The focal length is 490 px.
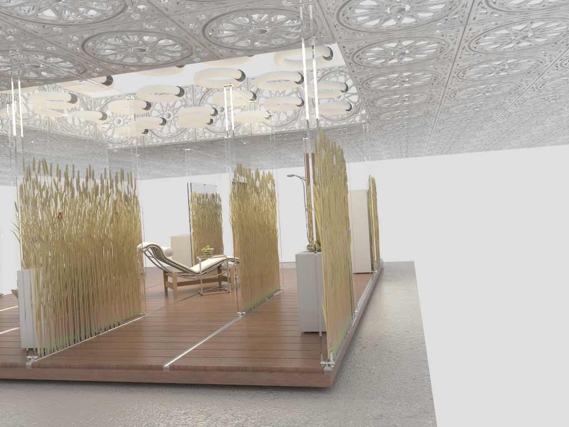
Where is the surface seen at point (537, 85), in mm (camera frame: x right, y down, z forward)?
(3757, -1893, 7314)

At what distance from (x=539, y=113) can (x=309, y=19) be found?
760 centimetres

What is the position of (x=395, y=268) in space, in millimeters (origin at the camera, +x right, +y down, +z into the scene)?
(2347, 1171, 10433)

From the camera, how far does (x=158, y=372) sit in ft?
12.3

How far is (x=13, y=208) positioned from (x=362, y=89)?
4722 millimetres

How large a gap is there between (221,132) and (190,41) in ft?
18.9

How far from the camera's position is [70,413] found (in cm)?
334

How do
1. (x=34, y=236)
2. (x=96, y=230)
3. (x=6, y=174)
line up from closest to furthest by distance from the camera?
(x=34, y=236) < (x=96, y=230) < (x=6, y=174)

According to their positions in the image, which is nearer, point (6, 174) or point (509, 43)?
point (509, 43)

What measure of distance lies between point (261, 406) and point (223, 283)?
17.2 feet

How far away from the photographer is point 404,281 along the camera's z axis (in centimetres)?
859

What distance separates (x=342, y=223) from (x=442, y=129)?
7.45 metres

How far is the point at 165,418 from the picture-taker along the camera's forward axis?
3159mm

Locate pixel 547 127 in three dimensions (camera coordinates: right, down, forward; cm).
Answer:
(612, -201, 1147)

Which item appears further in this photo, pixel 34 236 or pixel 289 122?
pixel 289 122

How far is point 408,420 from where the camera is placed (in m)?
2.93

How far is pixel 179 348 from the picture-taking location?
424 cm

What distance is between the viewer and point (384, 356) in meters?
4.22

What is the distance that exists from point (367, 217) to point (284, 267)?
253 centimetres

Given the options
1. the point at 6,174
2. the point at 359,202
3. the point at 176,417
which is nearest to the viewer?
the point at 176,417

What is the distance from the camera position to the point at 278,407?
3231 millimetres

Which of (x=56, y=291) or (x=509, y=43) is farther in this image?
(x=509, y=43)

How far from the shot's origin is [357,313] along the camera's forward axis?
5.18 m
